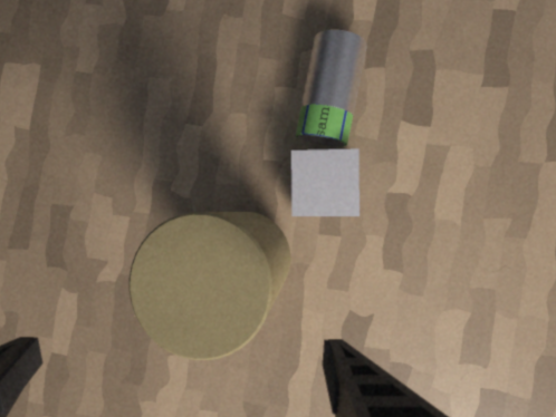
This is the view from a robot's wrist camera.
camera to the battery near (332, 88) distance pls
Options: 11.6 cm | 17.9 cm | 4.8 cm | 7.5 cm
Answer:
17.9 cm
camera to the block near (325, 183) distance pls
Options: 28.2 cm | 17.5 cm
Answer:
17.5 cm
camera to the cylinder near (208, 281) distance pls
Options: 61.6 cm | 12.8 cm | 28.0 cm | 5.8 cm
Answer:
12.8 cm
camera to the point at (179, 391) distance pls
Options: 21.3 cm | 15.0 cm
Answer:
21.3 cm
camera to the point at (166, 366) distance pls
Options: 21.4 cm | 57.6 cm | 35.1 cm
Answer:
21.4 cm
